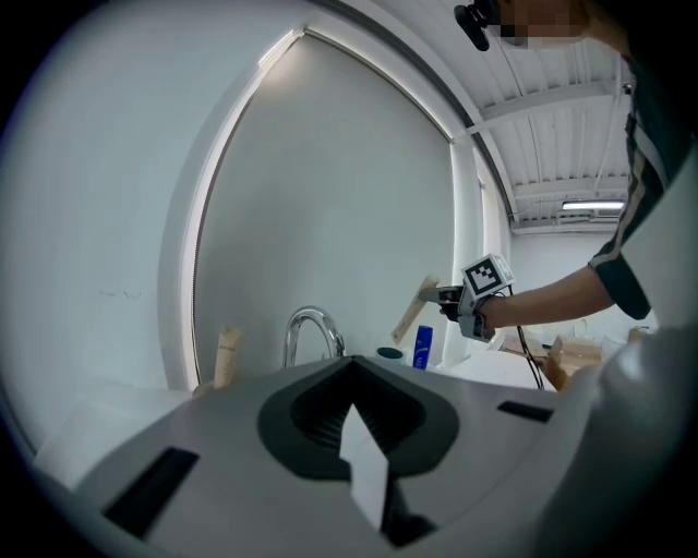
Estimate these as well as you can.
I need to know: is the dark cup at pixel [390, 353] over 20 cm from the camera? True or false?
true
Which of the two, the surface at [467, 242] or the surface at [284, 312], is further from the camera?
the surface at [467, 242]
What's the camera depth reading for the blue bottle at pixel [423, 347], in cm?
49.6 cm
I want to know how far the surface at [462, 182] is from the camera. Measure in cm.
113.6 cm
